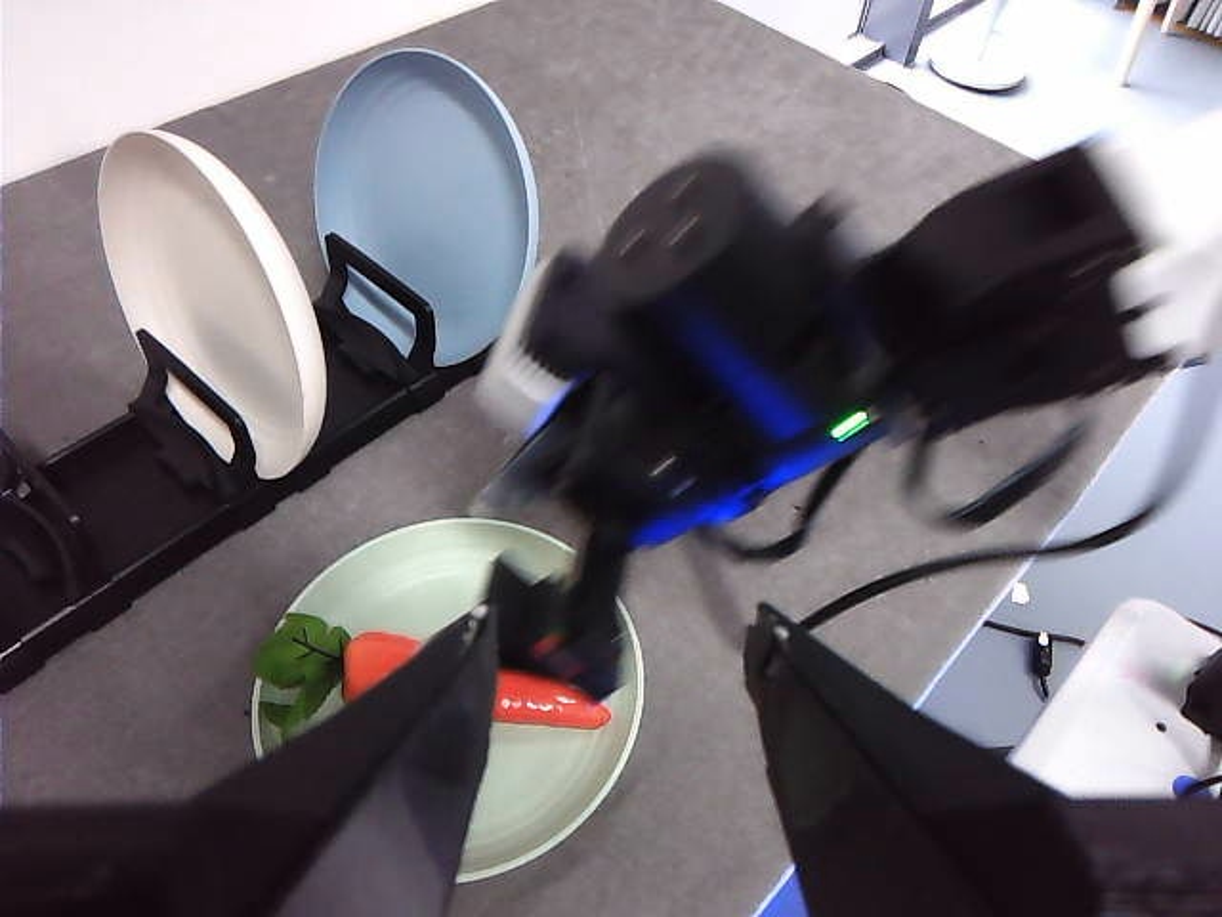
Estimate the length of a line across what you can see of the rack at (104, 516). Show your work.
Physical size ≈ 11.9 cm
Edges: (146, 376), (246, 525)
Apparent size = √((246 - 146)² + (525 - 376)²) = 179 px
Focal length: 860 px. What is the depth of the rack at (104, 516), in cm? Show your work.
Depth = focal length × physical size / apparent size = 860 × 11.9 / 179 = 57.2 cm
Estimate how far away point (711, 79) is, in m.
0.920
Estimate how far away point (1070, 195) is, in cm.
23.8
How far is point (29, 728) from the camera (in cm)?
45.1
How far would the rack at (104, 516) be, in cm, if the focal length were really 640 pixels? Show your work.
Depth = focal length × physical size / apparent size = 640 × 11.9 / 179 = 42.5 cm
